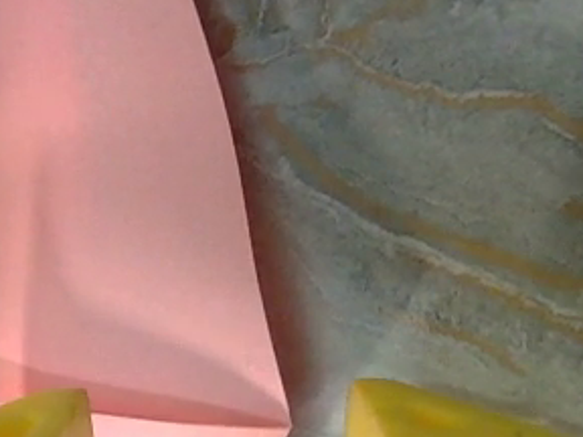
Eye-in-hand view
- which of the surface at (112, 342) and the surface at (478, 47) does the camera see from farther away
[A] the surface at (478, 47)
[B] the surface at (112, 342)
- [B] the surface at (112, 342)
- How far back from the lens is the surface at (100, 215)?
[A] 37.1 cm
[B] 18.4 cm
[C] 26.2 cm
[D] 13.0 cm
- [D] 13.0 cm
- How long would a straight line from the surface at (98, 197) to the surface at (511, 160) be?
[A] 11.0 cm
[B] 17.3 cm
[C] 4.5 cm
[D] 7.0 cm
- [D] 7.0 cm
- From the surface at (3, 142), how far is the surface at (49, 223)?
- 1.8 cm.
